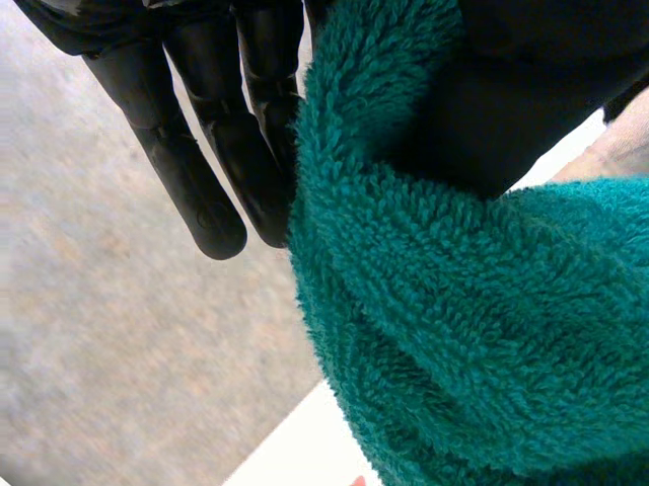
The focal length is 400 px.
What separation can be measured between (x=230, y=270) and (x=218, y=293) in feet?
0.136

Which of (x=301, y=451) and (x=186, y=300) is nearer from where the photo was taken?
(x=301, y=451)

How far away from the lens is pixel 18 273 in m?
0.577

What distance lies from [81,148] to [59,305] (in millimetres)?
242

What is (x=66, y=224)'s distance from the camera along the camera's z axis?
598 millimetres

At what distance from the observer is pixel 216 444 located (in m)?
0.640

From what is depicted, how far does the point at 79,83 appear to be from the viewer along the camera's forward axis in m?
0.614

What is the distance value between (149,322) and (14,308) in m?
0.185

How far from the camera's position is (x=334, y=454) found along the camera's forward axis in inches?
19.05

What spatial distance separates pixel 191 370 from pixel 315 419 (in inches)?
8.42

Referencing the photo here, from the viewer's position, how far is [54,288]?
589 millimetres

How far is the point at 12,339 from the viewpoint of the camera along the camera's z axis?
57.0 cm

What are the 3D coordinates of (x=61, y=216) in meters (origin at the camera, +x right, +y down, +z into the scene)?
(-0.399, -0.046, 0.596)

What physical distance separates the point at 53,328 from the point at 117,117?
13.27 inches

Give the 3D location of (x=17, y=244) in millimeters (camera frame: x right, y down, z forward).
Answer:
(-452, -3, 579)

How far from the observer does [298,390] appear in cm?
68.2

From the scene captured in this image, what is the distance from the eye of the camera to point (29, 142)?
59.1 centimetres

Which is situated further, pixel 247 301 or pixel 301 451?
pixel 247 301

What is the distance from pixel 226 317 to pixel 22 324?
0.290 m

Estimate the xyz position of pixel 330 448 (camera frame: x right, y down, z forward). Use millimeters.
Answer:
(6, 256, 502)
